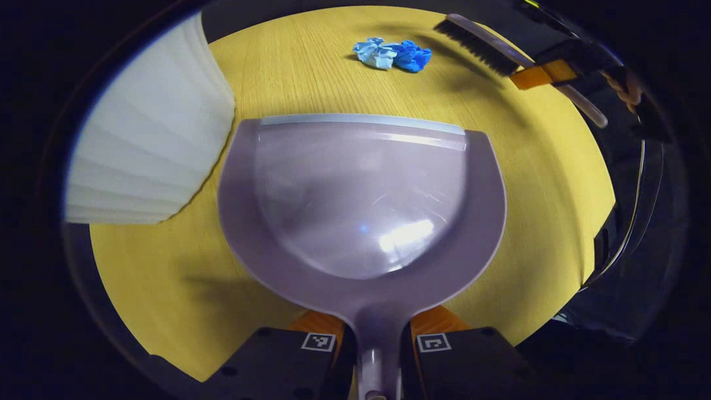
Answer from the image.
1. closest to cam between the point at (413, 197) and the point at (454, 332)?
The point at (454, 332), I think.
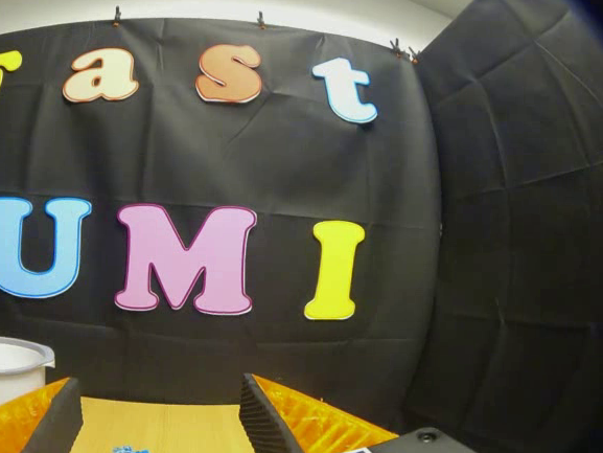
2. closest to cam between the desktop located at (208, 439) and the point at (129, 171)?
The desktop located at (208, 439), I think.
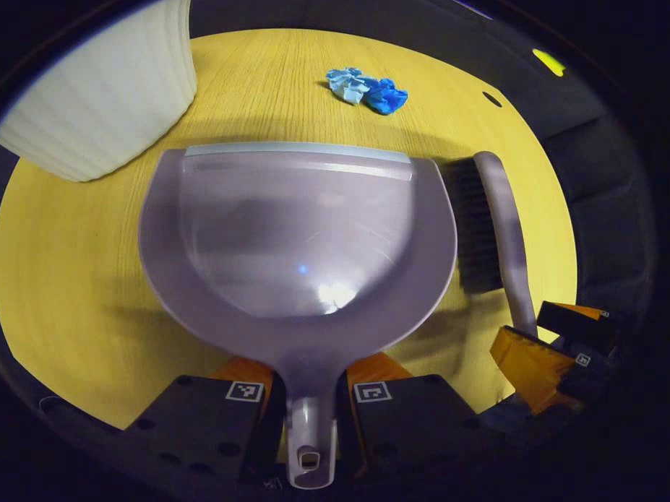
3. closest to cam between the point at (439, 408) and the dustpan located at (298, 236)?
The point at (439, 408), I think.
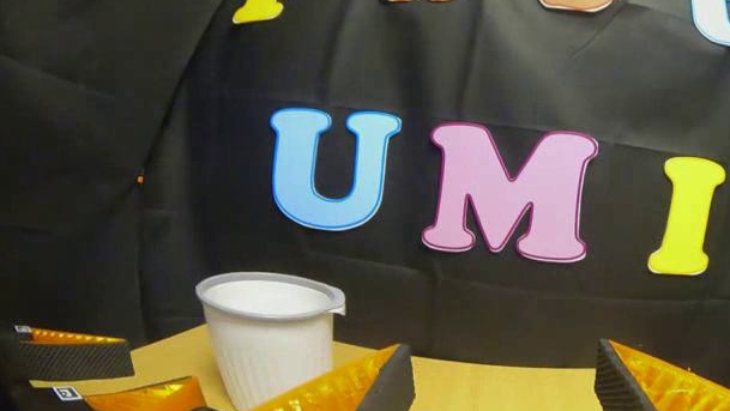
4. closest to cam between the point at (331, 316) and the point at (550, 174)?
The point at (331, 316), I think.
